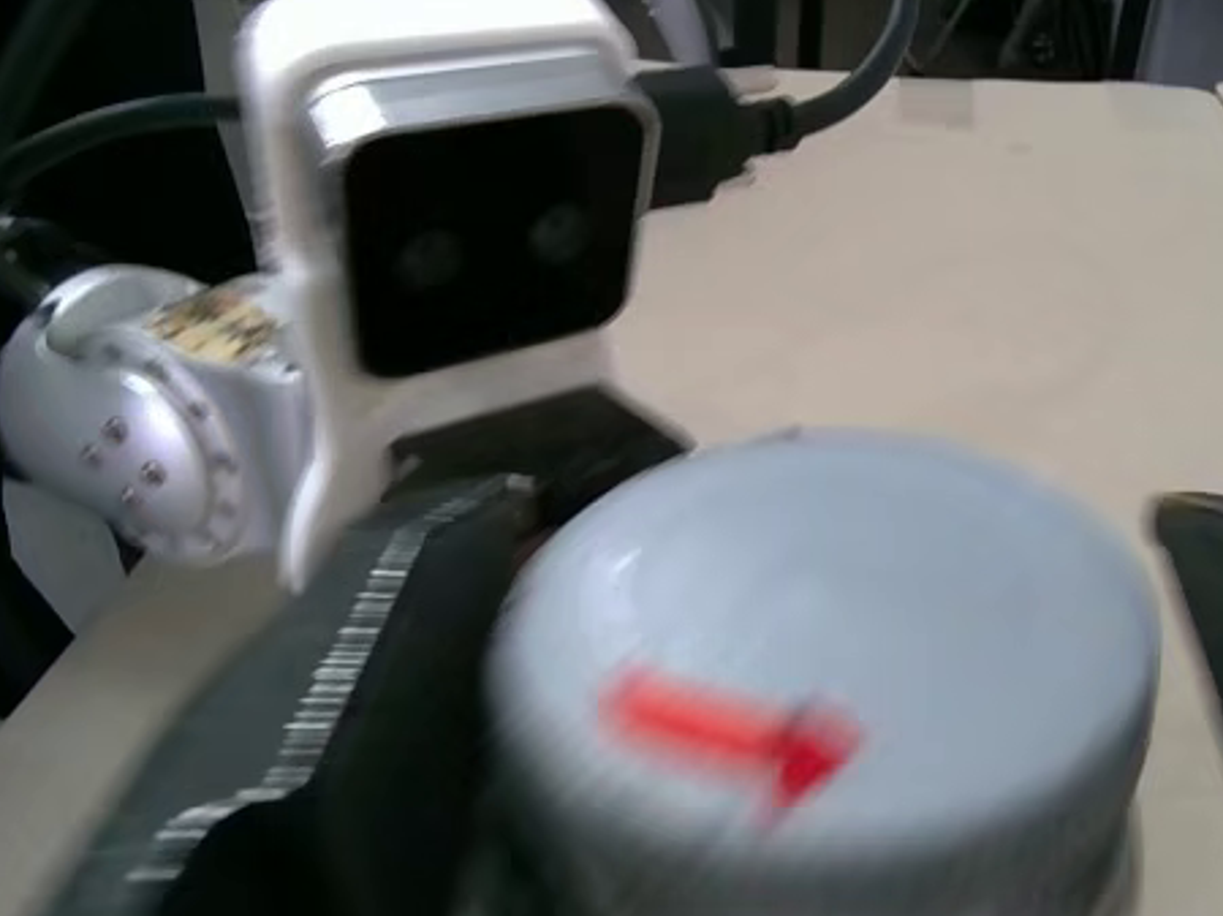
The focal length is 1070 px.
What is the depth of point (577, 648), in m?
0.07
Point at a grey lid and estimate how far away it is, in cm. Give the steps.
Location: (876, 580)
Endpoints: (494, 658), (1157, 631)
Size in pixels = sqrt((1157 - 494)^2 + (658 - 631)^2) = 664 px
True size: about 4.7 cm
Depth = focal length * true size / size in pixels = 1070 * 4.7 / 664 = 7.6 cm
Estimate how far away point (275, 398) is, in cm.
20.5
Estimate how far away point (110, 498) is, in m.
0.23
